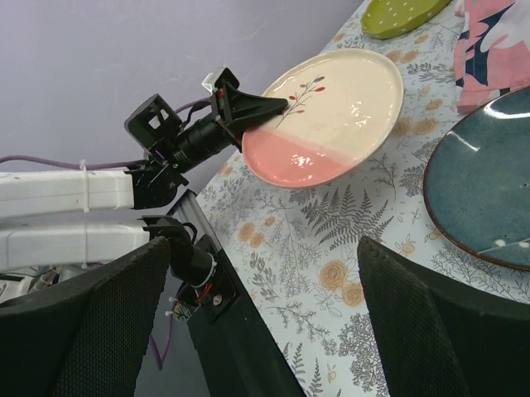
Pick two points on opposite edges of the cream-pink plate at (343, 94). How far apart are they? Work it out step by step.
True size: about 20.0 cm
Edges: (249, 167), (397, 68)
Apparent size = sqrt((397 - 249)^2 + (167 - 68)^2) = 178 px
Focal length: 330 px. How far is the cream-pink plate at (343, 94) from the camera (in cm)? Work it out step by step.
Distance from the camera = focal length * true size / apparent size = 330 * 20.0 / 178 = 37.1 cm
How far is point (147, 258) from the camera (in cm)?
12.1
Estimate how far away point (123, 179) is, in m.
0.46
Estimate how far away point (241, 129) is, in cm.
44.7
